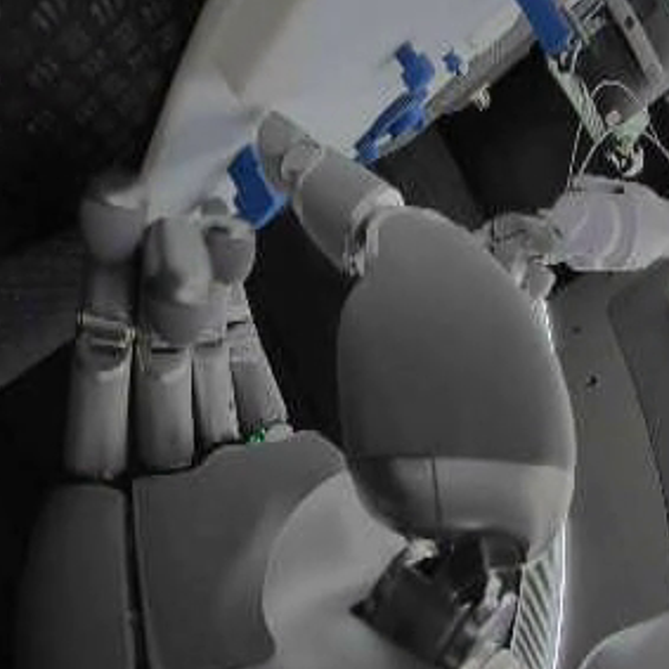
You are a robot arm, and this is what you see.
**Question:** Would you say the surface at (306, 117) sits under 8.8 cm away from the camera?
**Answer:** No.

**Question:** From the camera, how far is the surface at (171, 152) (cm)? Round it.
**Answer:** Close to 8 cm.

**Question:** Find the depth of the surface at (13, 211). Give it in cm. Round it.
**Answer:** The surface at (13, 211) sits about 5 cm away.

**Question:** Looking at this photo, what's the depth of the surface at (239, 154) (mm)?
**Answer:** About 114 mm.

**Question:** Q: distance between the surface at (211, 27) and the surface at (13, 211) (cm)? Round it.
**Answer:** I get 7 cm.

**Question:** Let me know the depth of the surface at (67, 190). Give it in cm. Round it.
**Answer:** I'd say 7 cm.

